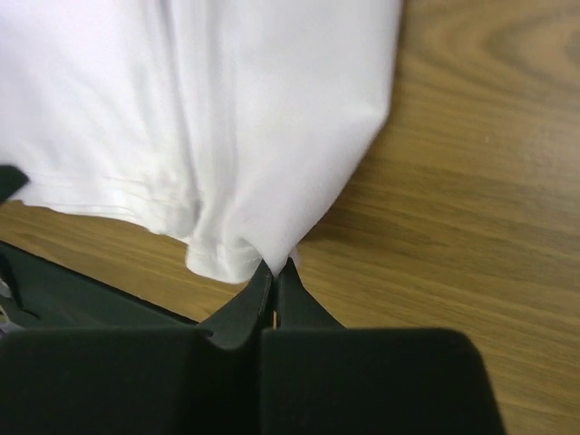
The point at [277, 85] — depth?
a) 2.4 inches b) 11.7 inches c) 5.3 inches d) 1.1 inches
c
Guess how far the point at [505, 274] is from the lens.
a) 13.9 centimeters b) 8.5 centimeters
a
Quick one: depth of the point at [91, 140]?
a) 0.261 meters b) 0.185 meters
b
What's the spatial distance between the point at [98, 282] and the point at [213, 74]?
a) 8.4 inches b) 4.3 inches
a
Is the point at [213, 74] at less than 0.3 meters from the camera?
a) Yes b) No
a
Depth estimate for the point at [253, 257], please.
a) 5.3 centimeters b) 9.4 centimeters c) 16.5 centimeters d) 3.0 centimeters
c
